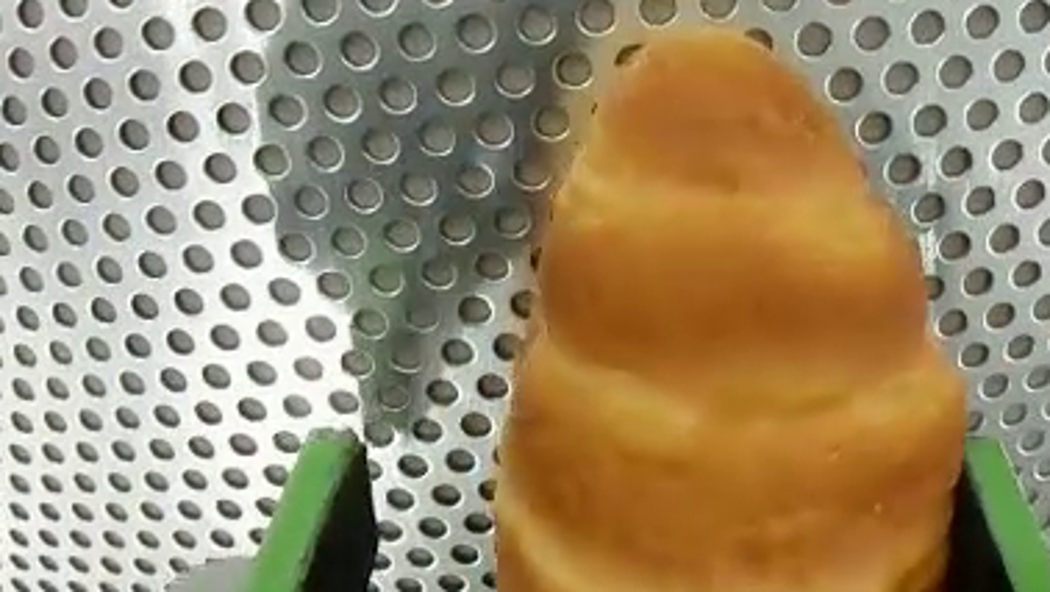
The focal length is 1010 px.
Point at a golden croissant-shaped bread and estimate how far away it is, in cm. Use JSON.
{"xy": [729, 468], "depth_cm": 11.1}
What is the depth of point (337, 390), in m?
0.151
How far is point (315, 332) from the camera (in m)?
0.147
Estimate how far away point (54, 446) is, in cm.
15.4
